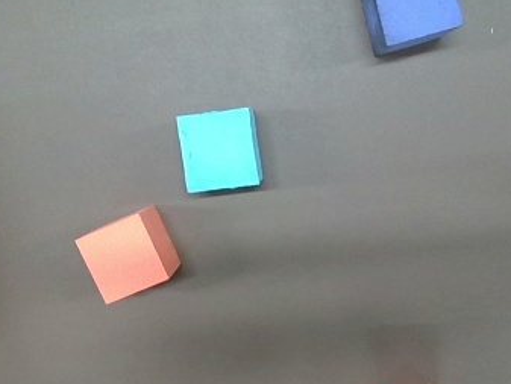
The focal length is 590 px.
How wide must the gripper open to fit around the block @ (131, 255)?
I'd put it at 72 mm.
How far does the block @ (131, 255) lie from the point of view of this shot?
Maybe 480 mm.
